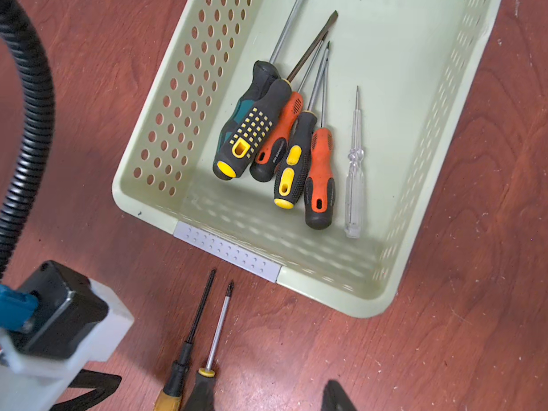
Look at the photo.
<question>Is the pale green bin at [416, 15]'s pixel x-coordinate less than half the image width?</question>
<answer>No</answer>
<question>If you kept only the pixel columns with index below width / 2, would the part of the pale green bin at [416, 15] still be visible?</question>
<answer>No</answer>
